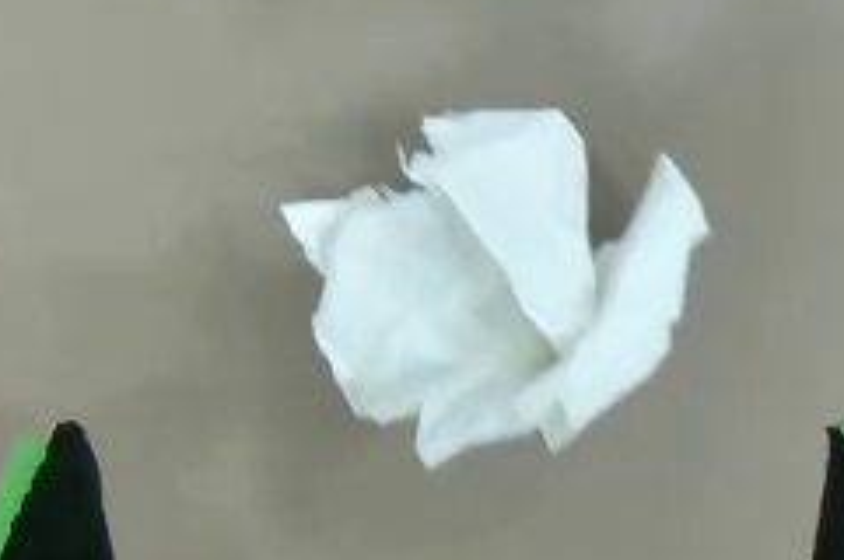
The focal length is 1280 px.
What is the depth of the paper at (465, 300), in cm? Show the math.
Real span ≈ 6.1 cm
Edge pixels: (338, 379), (678, 170)
Apparent span = √((678 - 338)² + (379 - 170)²) = 399 px
Depth = focal length · real span / apparent span = 1280 · 6.1 / 399 = 19.6 cm
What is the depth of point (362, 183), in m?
0.208
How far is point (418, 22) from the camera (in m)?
0.204
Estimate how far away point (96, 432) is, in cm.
21.7
